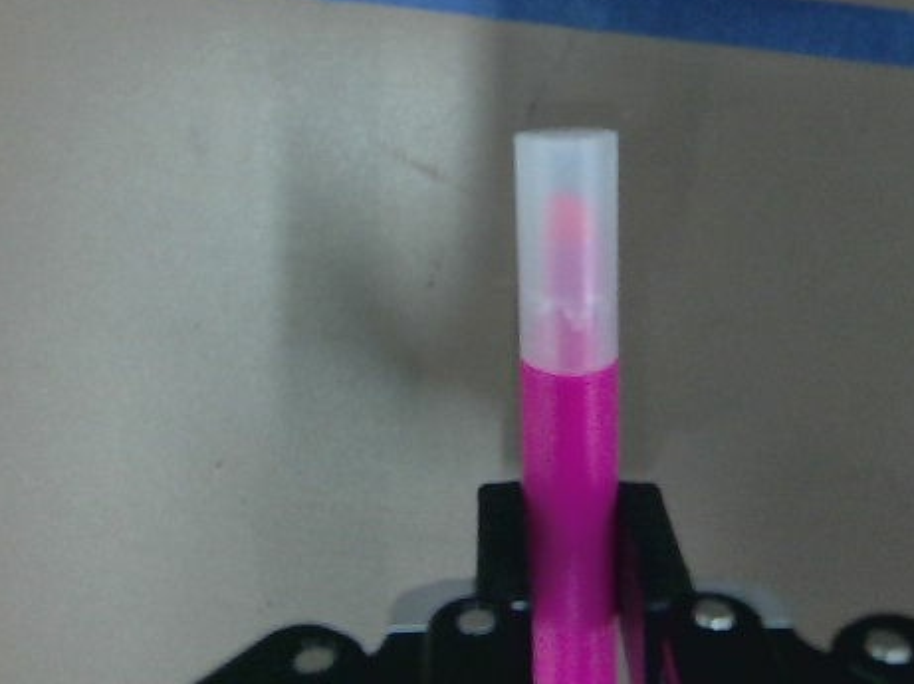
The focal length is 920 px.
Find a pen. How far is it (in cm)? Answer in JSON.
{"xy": [564, 167], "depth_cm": 13.9}
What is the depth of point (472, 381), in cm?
18.0
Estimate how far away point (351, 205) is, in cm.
17.3
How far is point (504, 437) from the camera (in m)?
0.183
